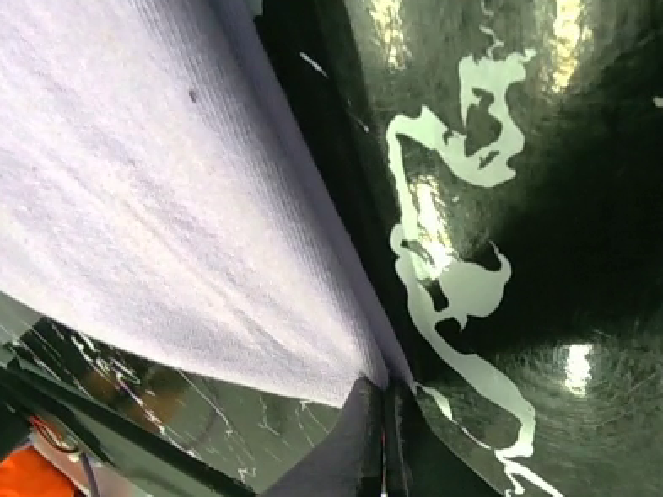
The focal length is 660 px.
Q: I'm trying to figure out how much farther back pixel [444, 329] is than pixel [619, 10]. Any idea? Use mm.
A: Pixel [444, 329] sits 58 mm further back.
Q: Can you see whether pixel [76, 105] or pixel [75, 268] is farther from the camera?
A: Pixel [75, 268].
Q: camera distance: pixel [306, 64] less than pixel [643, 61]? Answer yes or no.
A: No
